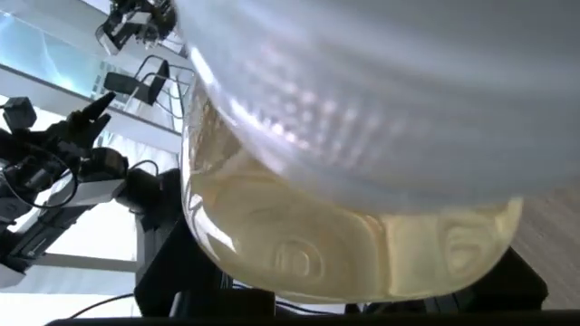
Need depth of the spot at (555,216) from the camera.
It's about 286 millimeters away.

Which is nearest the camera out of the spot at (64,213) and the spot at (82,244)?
I'd say the spot at (64,213).

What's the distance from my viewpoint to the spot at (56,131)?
Roughly 525 millimeters from the viewpoint.

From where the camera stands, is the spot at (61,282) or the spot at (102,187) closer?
The spot at (102,187), it seems.

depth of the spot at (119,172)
Its depth is about 596 millimeters.

